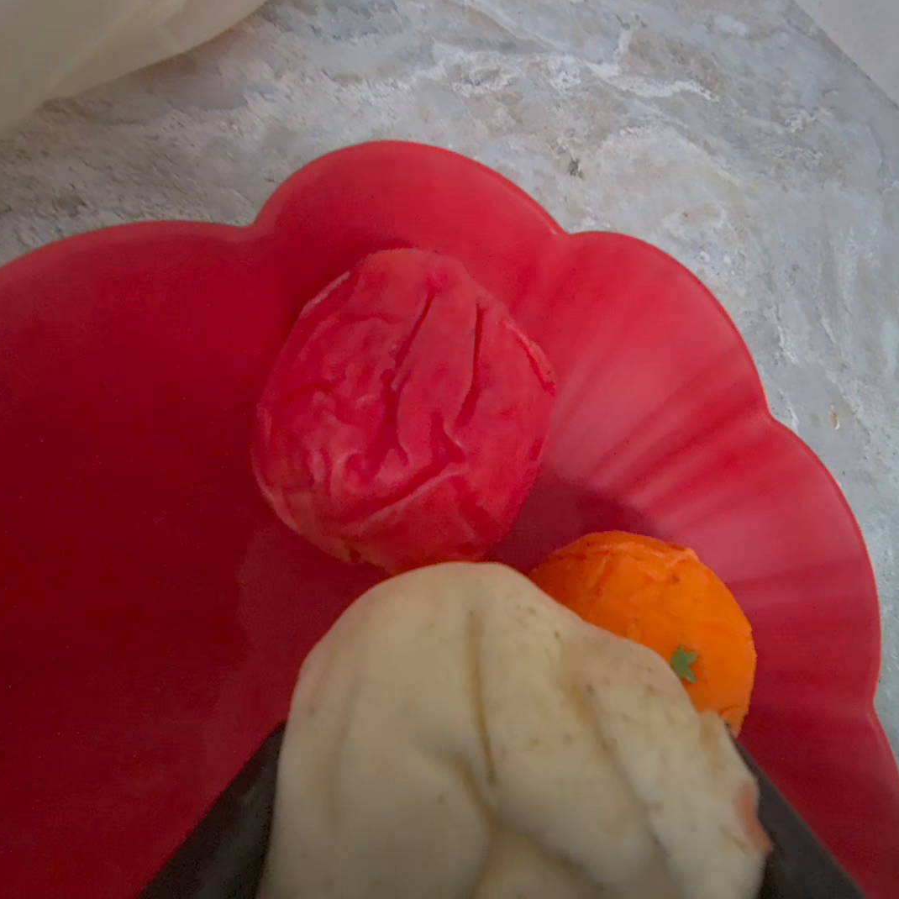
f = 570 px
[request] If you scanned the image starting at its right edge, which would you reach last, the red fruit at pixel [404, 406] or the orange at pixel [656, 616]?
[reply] The red fruit.
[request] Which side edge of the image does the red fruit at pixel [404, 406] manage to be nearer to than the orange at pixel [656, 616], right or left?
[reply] Left.
